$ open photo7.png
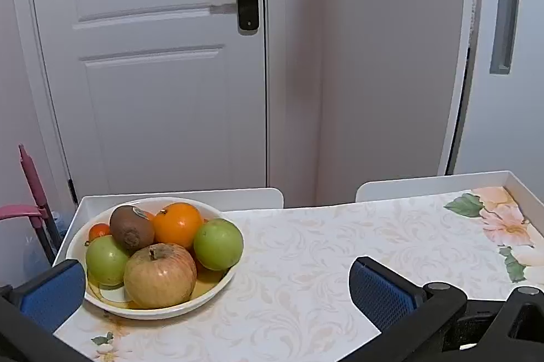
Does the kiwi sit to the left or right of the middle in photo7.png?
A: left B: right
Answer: A
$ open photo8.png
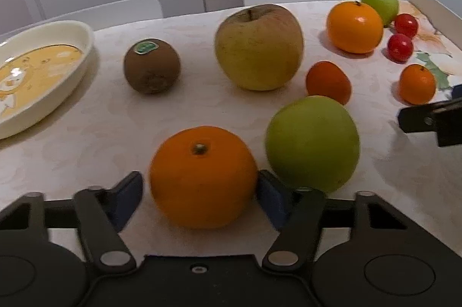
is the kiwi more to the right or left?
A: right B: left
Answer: B
